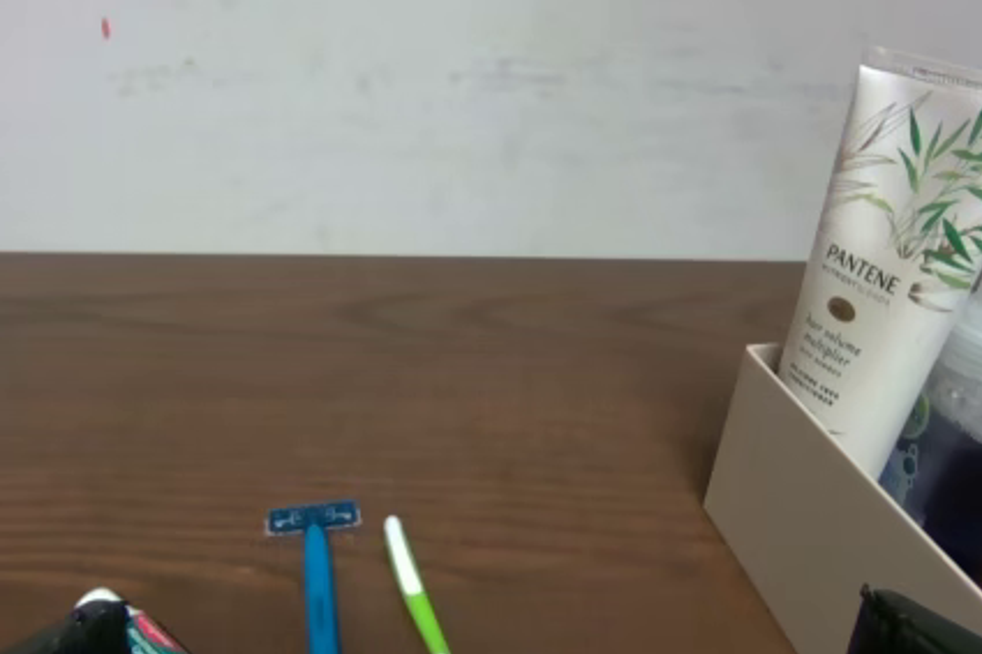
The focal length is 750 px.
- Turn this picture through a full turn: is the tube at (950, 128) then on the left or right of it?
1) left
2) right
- 2)
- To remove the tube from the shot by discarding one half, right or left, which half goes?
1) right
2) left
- 1)
